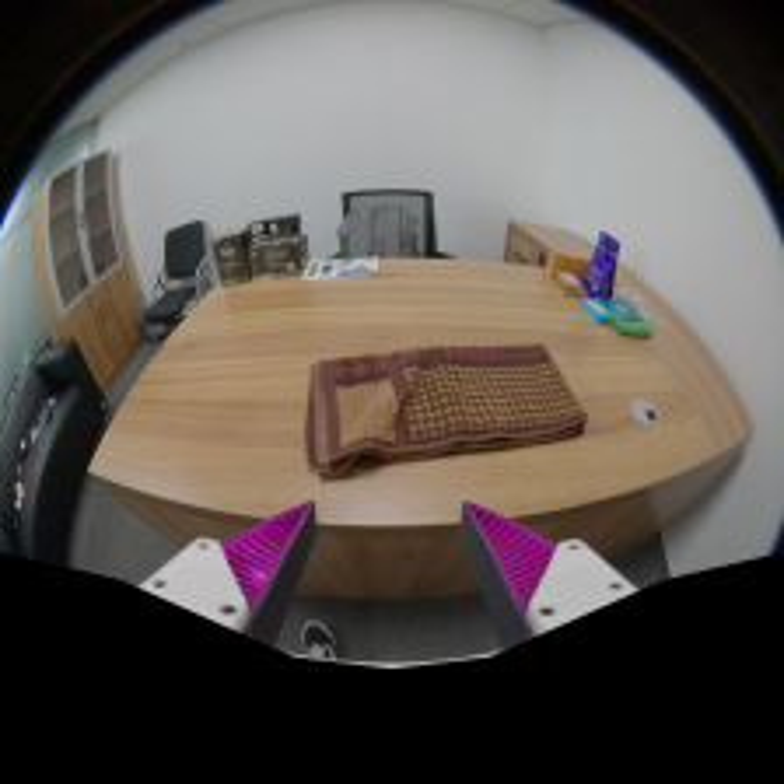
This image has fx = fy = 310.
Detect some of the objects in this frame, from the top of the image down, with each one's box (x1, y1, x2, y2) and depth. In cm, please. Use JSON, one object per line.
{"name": "black office chair", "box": [332, 189, 455, 259], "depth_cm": 110.8}
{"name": "gray backpack", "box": [336, 206, 420, 259], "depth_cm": 111.1}
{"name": "black office chair", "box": [144, 220, 210, 340], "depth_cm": 164.1}
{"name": "wooden cabinet", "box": [504, 220, 595, 266], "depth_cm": 120.1}
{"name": "purple snack bag", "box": [581, 231, 620, 298], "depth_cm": 63.2}
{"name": "cardboard box", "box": [214, 231, 248, 287], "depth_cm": 67.6}
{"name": "cardboard box", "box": [248, 234, 308, 280], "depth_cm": 69.1}
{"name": "orange box", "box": [546, 252, 592, 280], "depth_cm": 74.3}
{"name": "green packet", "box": [602, 298, 654, 340], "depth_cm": 56.8}
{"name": "blue packet", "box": [581, 298, 609, 322], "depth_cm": 59.4}
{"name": "brown patterned cloth", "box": [304, 346, 588, 476], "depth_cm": 38.1}

